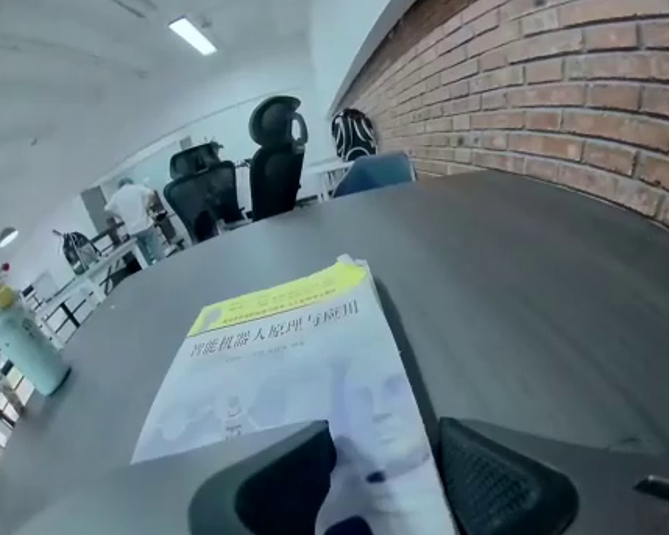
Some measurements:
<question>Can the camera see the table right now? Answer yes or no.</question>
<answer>yes</answer>
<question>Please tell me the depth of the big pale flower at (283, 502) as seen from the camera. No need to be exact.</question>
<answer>I'd need a view that shows the big pale flower, and this one doesn't.</answer>
